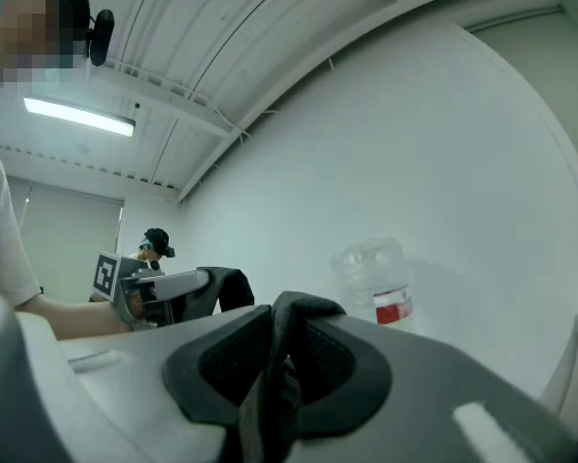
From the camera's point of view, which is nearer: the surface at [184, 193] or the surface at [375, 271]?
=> the surface at [375, 271]
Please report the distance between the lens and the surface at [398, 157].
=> about 0.75m
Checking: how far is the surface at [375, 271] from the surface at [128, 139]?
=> about 2.94m
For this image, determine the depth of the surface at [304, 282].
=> about 1.04m
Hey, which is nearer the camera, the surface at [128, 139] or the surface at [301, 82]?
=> the surface at [301, 82]
